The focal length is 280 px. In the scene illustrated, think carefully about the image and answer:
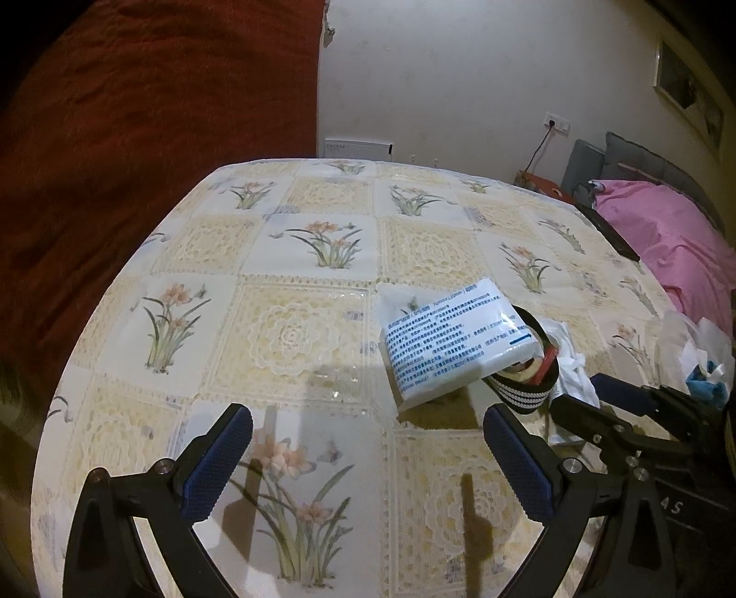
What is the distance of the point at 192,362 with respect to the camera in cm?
15.5

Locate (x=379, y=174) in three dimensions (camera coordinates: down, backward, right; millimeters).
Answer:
(-207, -354, 14)

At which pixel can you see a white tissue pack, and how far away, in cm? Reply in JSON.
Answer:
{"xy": [452, 337], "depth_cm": 14.3}

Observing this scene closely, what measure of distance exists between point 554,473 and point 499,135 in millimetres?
1808

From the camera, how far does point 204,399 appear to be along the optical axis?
14.1 centimetres

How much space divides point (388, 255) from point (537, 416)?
0.562ft

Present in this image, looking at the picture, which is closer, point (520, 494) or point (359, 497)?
point (520, 494)

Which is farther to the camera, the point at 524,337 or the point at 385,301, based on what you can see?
the point at 385,301

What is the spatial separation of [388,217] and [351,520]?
10.35 inches

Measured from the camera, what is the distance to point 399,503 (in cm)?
11.8

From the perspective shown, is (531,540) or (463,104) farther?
(463,104)

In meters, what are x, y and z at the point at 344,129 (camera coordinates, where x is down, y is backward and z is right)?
(-1.167, -1.406, -0.150)

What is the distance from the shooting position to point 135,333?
0.160 m

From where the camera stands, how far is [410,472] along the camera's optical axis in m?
0.129

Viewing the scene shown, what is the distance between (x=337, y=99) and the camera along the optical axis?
1.256m

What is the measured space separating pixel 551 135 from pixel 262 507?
6.514 feet

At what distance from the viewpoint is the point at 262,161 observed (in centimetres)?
38.0

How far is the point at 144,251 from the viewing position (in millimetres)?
221
